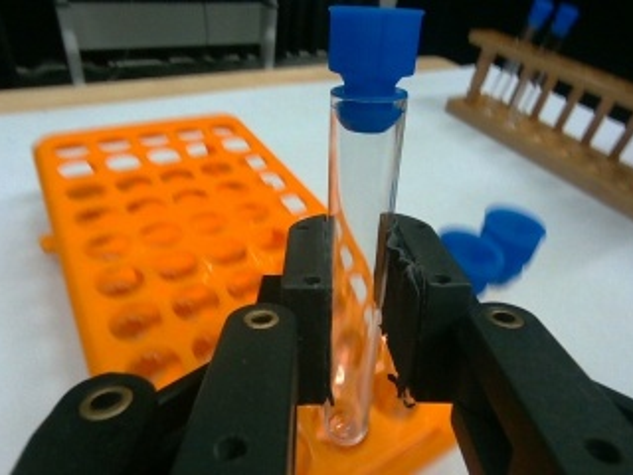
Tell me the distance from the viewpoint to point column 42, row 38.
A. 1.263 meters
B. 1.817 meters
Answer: B
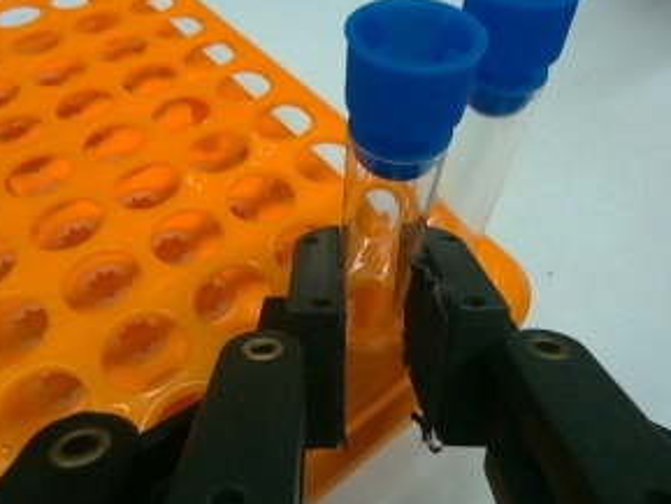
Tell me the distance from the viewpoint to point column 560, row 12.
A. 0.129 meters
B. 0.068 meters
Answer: B
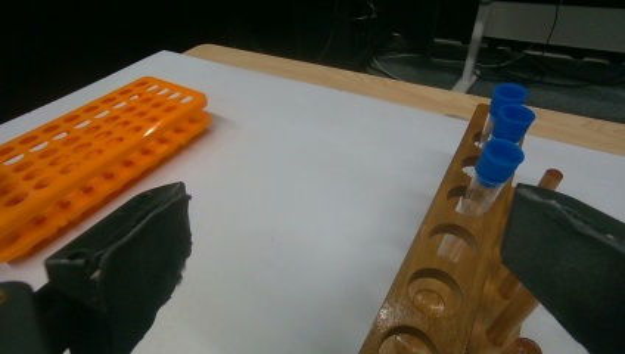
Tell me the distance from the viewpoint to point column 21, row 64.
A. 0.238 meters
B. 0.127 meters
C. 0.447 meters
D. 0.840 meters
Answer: D
